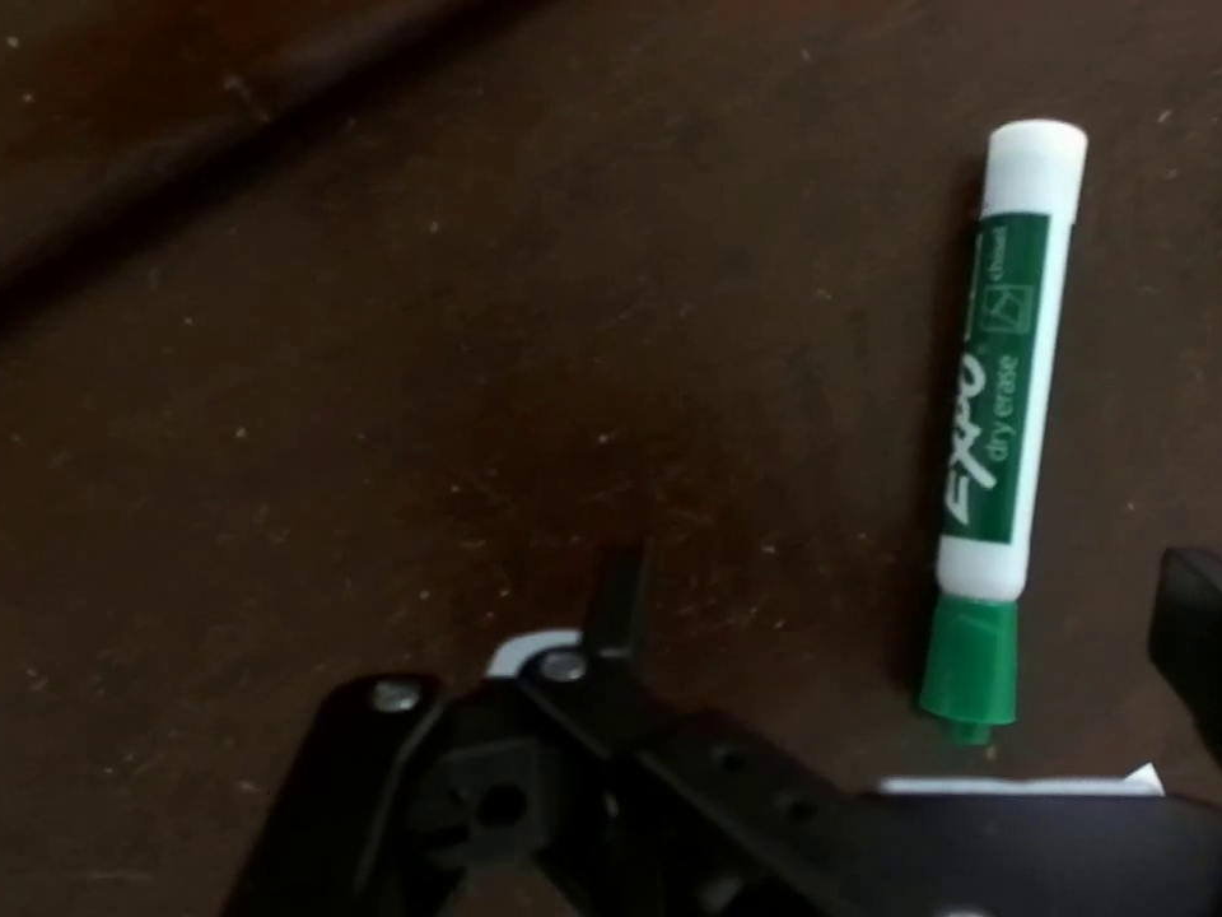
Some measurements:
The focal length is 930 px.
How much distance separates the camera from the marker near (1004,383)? around 7.1in
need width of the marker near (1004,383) around 0.7in
